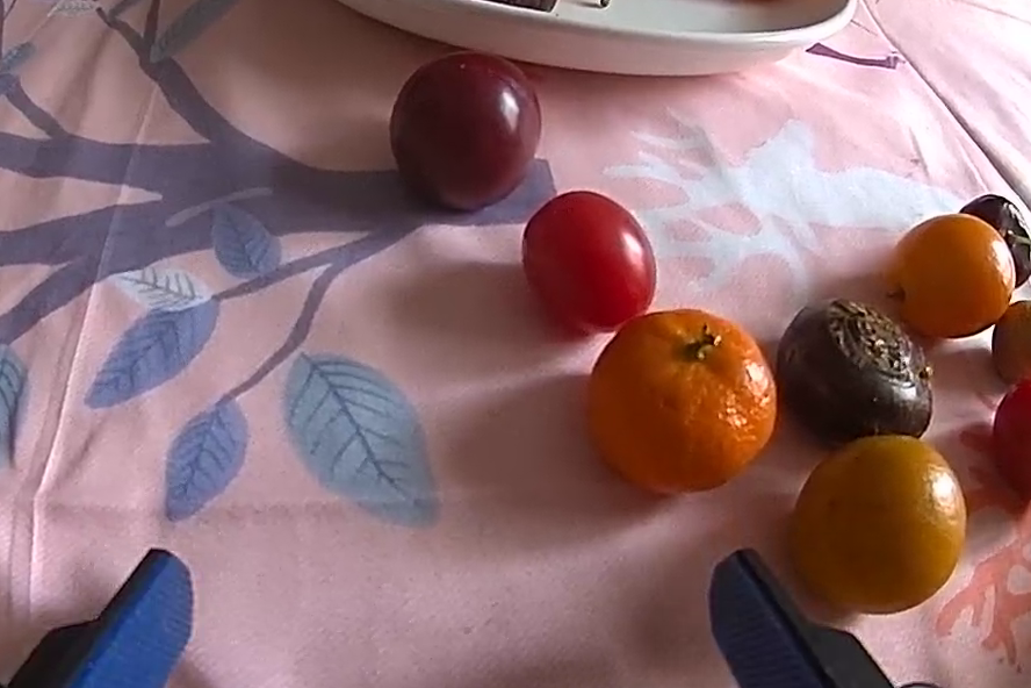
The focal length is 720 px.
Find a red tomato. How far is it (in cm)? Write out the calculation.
Location: (586, 248)
Edge pixels: (536, 293), (641, 228)
Size in the image = sqrt((641 - 536)**2 + (293 - 228)**2) = 123 px
True size ~ 2.8 cm
Depth = focal length * true size / size in the image = 720 * 2.8 / 123 = 16.4 cm
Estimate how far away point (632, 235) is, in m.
0.154
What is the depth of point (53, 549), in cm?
12.7
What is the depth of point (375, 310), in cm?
16.6
